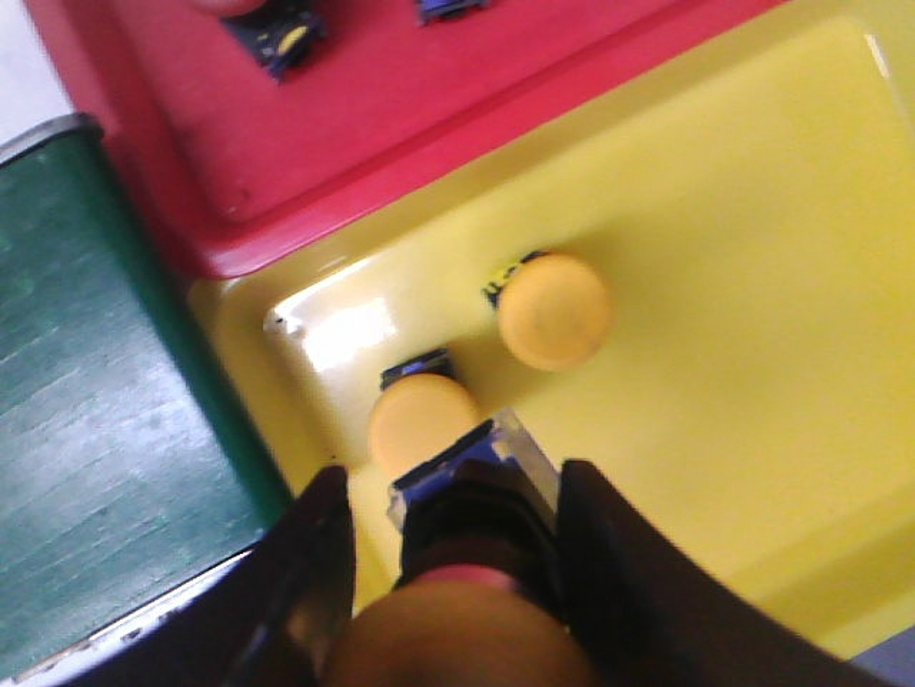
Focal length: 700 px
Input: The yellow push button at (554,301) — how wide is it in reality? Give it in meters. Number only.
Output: 0.038
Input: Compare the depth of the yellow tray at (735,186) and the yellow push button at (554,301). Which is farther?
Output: yellow tray
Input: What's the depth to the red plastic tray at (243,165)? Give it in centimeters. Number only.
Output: 29.9
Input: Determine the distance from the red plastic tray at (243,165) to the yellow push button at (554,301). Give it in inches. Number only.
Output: 6.0
